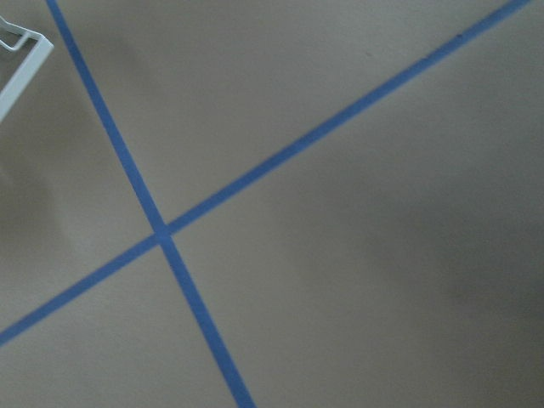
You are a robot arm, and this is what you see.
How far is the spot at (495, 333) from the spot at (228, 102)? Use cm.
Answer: roughly 24.5 cm
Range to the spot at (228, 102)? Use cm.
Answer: I'd estimate 31.8 cm.
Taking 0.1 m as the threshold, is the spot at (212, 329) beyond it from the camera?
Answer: Yes.
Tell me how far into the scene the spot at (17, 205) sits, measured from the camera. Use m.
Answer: I'd estimate 0.329 m.
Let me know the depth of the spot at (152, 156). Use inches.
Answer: 12.4 in or so.
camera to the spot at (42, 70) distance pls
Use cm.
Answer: It's 37.7 cm away.
